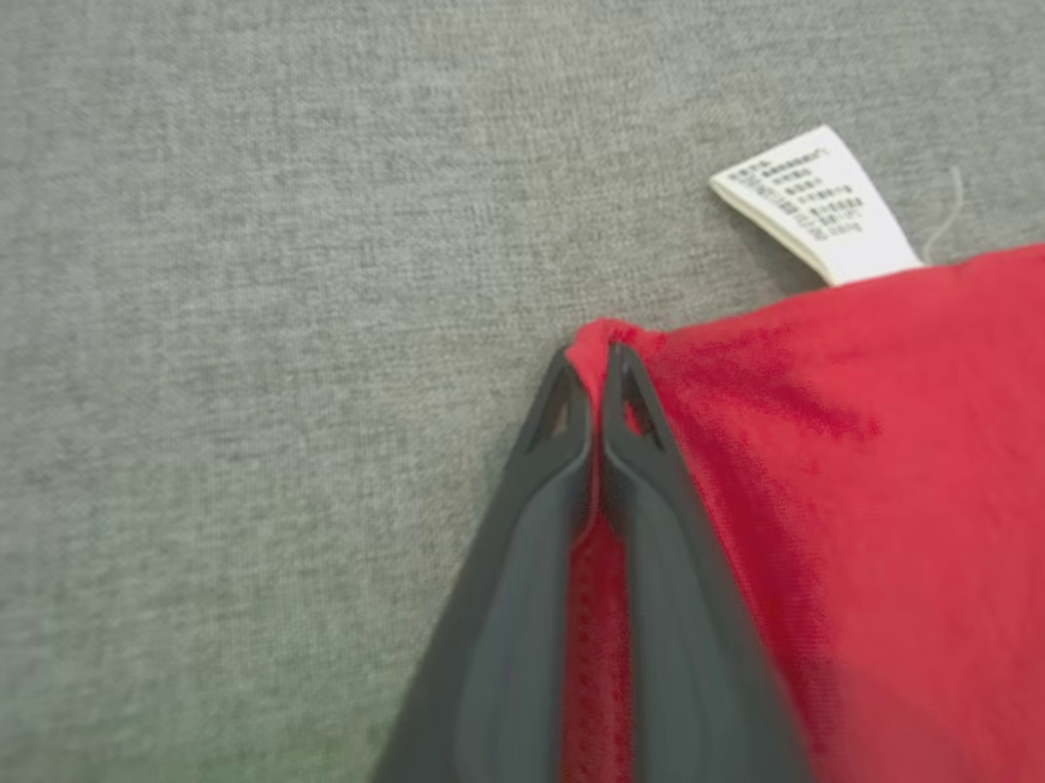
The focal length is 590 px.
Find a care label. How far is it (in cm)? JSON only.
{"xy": [819, 206], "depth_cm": 9.7}
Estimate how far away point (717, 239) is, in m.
0.10
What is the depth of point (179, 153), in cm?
9.4
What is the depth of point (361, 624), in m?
0.08
